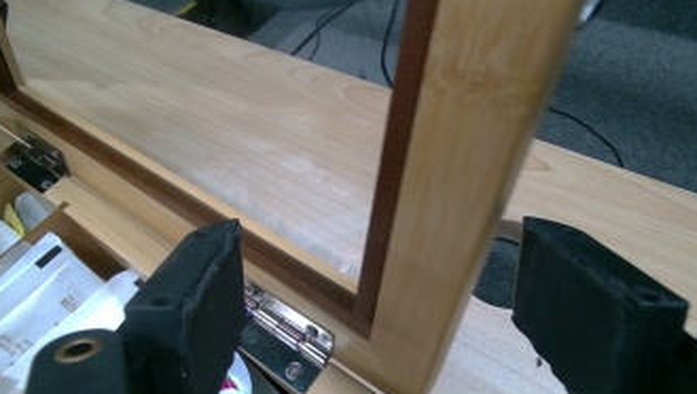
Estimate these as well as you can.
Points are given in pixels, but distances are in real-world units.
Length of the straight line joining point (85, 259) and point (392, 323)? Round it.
About 14 cm

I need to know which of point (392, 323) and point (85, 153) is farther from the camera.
Point (85, 153)

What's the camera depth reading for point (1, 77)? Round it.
About 19 cm

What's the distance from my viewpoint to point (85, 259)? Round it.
About 18 cm

